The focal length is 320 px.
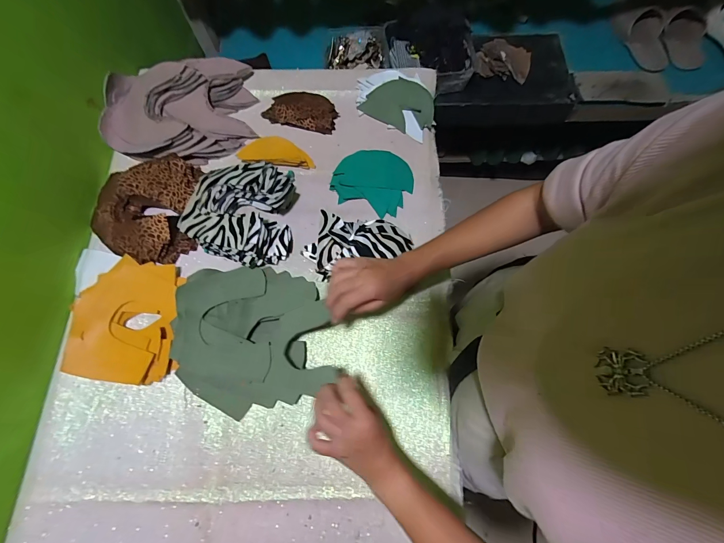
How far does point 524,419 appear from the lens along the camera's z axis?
241mm

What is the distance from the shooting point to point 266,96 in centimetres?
64.0

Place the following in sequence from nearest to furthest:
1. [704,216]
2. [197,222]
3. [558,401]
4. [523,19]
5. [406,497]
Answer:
[704,216]
[558,401]
[406,497]
[197,222]
[523,19]

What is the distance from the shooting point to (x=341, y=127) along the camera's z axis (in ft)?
2.064

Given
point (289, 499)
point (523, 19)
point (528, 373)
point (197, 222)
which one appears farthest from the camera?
point (523, 19)

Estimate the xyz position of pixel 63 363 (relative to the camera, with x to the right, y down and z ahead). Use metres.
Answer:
(-0.435, 0.135, 0.472)

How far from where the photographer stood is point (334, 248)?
53.2 centimetres

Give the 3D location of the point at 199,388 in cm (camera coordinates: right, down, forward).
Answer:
(-23.8, 17.2, 47.5)

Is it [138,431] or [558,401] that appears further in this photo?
[138,431]

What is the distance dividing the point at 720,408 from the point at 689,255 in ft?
0.274

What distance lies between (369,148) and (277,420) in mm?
500

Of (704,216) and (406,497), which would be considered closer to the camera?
(704,216)

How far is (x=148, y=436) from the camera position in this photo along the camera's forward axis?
47.4 cm

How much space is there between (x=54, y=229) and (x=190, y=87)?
34.7cm

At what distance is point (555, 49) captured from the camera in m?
0.814

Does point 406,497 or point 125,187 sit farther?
point 125,187

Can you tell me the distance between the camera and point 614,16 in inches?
33.35

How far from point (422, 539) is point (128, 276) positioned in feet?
1.819

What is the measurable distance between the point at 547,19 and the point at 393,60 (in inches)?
18.72

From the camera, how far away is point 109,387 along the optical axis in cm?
49.5

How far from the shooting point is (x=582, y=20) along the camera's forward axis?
33.77 inches

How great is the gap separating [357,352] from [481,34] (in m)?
0.878

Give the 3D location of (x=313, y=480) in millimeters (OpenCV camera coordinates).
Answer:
(-68, 294, 455)
